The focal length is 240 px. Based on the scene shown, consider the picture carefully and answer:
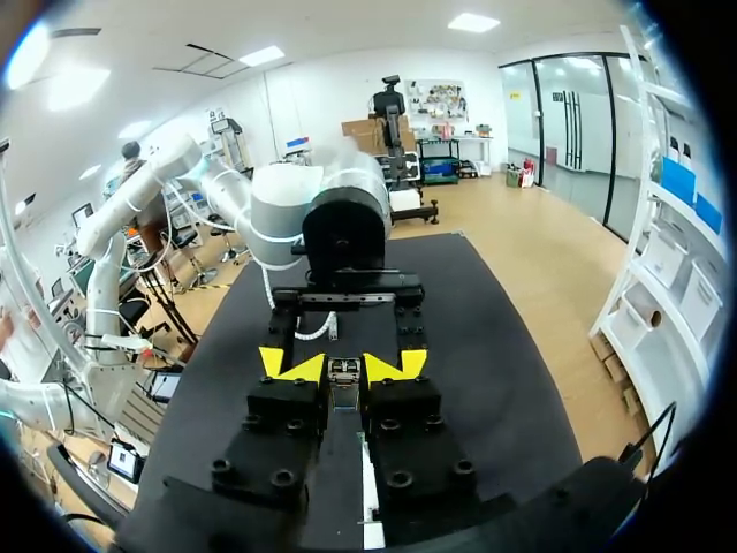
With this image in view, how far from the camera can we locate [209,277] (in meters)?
2.34

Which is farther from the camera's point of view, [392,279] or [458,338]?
[458,338]

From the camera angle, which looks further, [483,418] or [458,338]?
[458,338]

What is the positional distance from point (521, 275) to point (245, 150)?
4.05m

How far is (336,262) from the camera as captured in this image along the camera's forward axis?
0.21 m

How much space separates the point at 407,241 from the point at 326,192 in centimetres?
51.6

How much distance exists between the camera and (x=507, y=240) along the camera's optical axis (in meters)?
1.91

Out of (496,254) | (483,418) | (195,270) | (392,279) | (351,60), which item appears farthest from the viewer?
(351,60)

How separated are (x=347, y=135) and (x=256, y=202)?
122.50 inches

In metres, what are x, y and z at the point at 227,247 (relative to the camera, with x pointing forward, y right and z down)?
(2.907, -1.661, -0.284)

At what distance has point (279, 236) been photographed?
0.34 metres

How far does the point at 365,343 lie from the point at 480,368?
0.655 feet

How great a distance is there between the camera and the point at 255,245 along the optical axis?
363mm

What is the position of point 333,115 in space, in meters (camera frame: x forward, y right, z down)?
(3.289, -0.314, -2.413)

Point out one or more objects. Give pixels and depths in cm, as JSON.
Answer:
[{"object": "module", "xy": [342, 371], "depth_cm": 11.4}]

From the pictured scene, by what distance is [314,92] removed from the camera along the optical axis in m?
3.05

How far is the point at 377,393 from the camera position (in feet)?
0.25

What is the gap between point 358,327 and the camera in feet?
1.45
